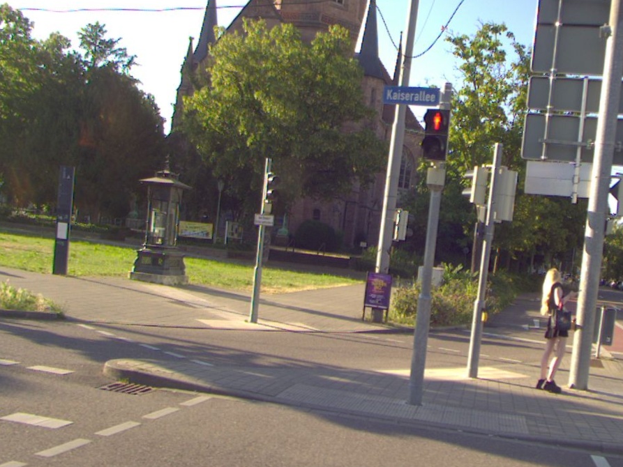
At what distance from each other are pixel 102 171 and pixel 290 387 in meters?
44.6

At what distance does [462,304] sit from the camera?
21.4m

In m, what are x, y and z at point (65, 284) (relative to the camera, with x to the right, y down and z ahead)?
(-6.06, 1.23, 17.60)

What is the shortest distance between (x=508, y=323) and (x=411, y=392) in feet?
57.0

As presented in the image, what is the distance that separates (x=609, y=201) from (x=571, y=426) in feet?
13.5

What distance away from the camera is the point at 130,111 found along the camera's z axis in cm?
5260

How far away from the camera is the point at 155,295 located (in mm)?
17612

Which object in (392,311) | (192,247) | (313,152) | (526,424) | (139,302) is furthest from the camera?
(192,247)

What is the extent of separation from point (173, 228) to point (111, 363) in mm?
12460

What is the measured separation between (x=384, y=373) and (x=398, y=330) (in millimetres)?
7119

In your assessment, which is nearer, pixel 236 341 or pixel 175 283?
pixel 236 341

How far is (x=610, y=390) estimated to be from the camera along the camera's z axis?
10336mm

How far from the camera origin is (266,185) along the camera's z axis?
4123 cm

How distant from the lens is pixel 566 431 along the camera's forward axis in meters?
6.90

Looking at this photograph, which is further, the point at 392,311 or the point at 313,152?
the point at 313,152

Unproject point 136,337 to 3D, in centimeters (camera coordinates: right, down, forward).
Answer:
(-284, 165, 1146)

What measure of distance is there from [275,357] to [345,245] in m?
58.4

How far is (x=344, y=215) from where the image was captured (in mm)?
68945

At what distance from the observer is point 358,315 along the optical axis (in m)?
19.3

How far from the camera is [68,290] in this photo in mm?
16456

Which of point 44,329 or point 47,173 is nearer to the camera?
point 44,329

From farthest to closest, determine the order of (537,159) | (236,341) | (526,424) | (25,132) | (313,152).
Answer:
(25,132) > (313,152) > (236,341) > (537,159) > (526,424)

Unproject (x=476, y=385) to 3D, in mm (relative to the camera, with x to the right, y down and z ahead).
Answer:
(2399, 2112, 9693)
